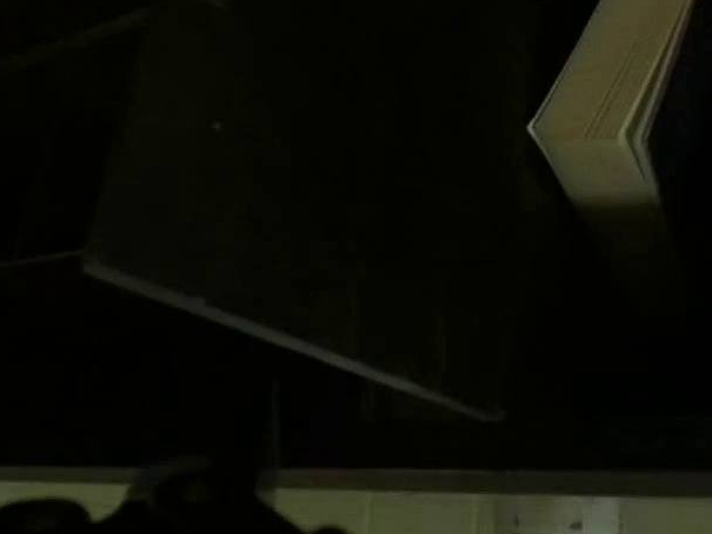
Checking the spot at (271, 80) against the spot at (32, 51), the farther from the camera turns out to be the spot at (32, 51).
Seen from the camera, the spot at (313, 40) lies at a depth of 270 mm.
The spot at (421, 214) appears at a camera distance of 289 mm.
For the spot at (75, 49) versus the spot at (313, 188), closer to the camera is the spot at (313, 188).
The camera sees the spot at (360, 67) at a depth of 283 mm.
